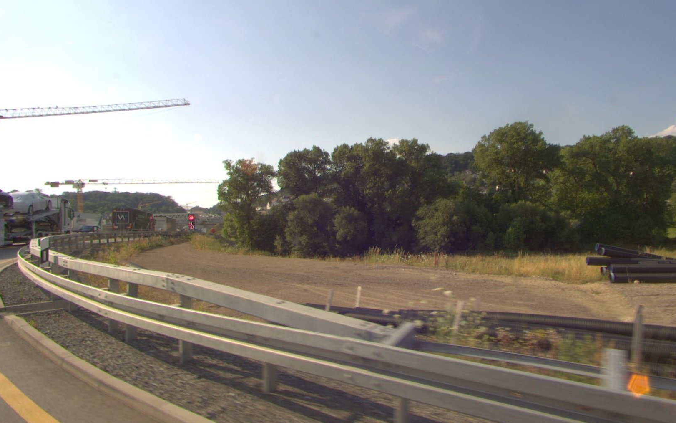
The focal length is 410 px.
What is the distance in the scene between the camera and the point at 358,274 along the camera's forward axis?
17.6m

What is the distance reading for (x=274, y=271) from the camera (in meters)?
18.2

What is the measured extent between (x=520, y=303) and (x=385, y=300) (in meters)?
3.88

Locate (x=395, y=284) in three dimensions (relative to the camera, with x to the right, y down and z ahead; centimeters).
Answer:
(212, 254, 1473)

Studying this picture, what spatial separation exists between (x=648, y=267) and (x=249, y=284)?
1436cm

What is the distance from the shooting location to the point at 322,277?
1662cm

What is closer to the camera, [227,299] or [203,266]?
[227,299]

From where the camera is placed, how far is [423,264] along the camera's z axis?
23.3 m

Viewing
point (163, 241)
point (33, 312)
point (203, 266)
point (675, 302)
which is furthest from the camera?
point (163, 241)

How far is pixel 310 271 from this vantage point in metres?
18.7

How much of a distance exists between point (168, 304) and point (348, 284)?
21.4 ft

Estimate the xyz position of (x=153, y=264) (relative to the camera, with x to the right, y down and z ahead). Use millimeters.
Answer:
(-9593, 2639, 21592)

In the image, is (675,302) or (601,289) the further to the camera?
(601,289)

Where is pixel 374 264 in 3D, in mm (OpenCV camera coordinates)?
(2054, 2847, 22943)

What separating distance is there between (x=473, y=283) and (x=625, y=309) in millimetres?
5265

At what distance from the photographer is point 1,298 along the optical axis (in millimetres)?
8238

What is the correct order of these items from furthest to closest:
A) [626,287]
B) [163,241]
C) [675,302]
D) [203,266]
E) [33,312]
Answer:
[163,241], [203,266], [626,287], [675,302], [33,312]

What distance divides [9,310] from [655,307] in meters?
14.8

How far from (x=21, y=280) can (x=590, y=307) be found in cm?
1522

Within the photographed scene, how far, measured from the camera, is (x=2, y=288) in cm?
896

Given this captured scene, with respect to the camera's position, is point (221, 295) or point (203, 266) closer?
point (221, 295)

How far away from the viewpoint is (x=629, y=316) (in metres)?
10.2

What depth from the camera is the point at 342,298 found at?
12.2 m
